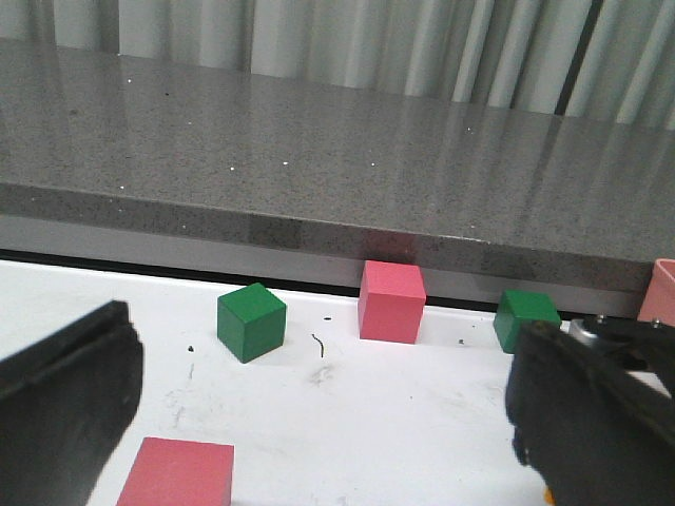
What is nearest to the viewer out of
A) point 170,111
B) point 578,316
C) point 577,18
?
point 578,316

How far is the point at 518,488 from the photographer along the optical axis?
40.9 centimetres

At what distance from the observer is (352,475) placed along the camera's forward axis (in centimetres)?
39.9

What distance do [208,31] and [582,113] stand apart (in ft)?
2.68

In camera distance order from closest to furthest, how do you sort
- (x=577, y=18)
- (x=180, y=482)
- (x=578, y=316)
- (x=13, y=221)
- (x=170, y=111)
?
(x=180, y=482) < (x=13, y=221) < (x=578, y=316) < (x=170, y=111) < (x=577, y=18)

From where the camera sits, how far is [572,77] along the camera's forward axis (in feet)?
3.70

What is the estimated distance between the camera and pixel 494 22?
3.521ft

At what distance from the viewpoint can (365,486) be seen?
0.39 meters

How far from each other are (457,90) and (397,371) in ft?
2.56

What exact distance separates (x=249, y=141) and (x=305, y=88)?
35.6 centimetres

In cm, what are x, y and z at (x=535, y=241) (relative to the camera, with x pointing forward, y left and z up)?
(57.6, -21.8, -1.4)

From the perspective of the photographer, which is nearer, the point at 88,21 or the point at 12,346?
the point at 12,346

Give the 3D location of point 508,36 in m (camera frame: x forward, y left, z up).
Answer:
(1.073, -0.351, 0.398)

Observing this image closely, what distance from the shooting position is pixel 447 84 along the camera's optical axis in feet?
3.73

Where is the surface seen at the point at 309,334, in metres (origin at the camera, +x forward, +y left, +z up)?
(0.536, 0.030, -0.109)

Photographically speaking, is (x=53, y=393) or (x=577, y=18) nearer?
(x=53, y=393)

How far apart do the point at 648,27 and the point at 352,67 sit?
1.999 ft

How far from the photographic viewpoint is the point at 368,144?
79.1 centimetres

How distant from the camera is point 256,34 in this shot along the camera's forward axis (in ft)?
3.49

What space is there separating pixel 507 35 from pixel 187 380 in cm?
94.6

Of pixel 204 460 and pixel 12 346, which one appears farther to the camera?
pixel 12 346

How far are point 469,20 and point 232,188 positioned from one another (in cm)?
71.5

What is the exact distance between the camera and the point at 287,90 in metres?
1.01
